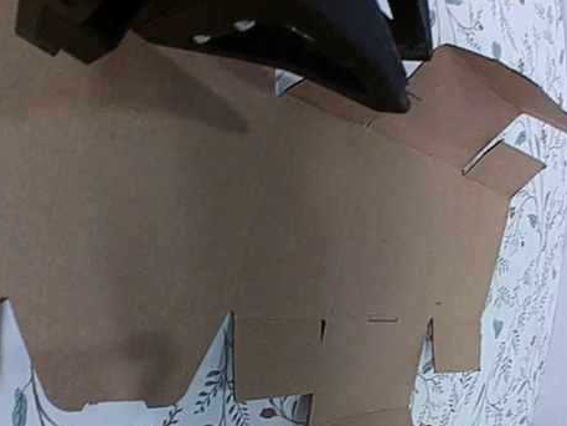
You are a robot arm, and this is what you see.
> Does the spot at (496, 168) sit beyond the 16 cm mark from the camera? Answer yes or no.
Yes
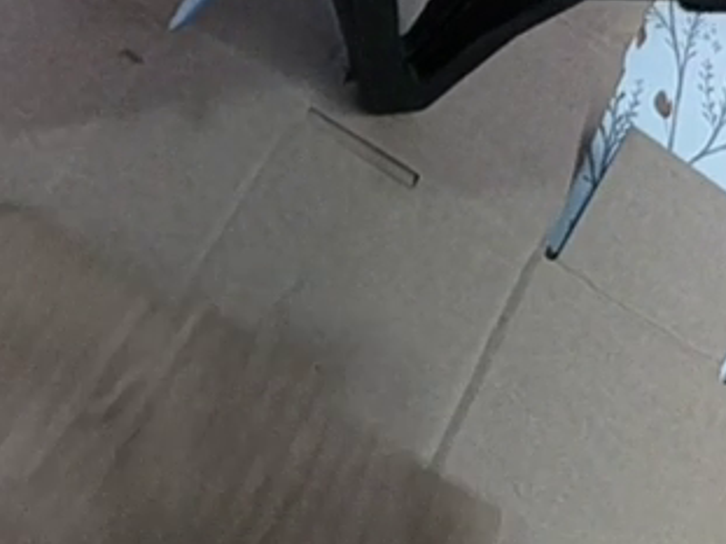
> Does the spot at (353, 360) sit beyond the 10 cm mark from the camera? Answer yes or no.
Yes
